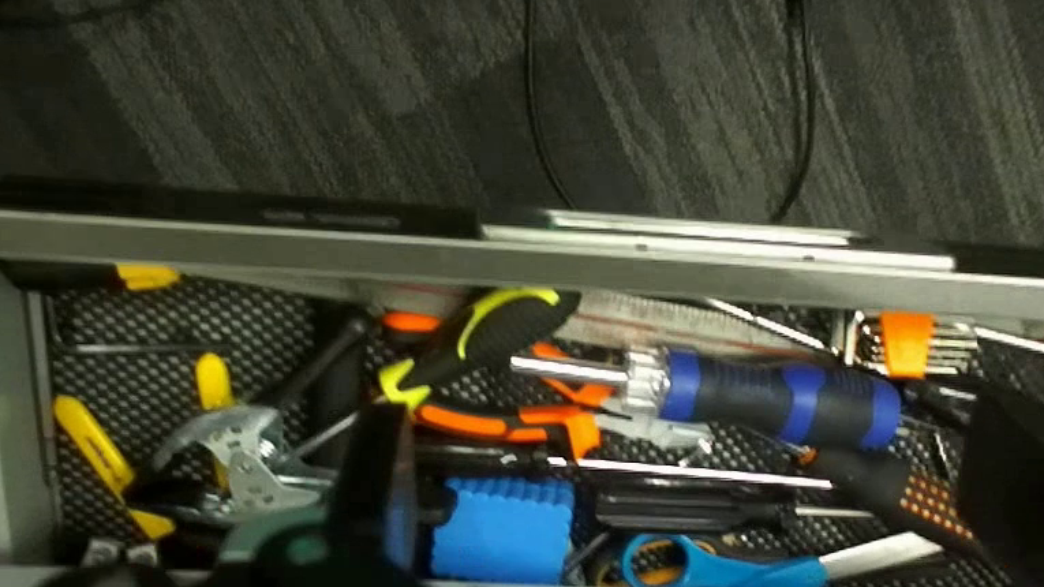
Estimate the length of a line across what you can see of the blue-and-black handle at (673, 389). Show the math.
Physical size ~ 18.3 cm
Edges: (535, 374), (900, 415)
Size in pixels = sqrt((900 - 535)**2 + (415 - 374)**2) = 367 px
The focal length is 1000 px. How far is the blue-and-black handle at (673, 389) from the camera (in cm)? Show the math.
Depth = focal length * physical size / size in pixels = 1000 * 18.3 / 367 = 49.9 cm
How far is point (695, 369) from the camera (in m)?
0.50
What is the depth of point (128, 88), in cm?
145.6
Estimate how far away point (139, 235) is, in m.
0.44
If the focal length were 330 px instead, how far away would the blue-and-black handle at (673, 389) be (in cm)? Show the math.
Depth = focal length * physical size / size in pixels = 330 * 18.3 / 367 = 16.5 cm
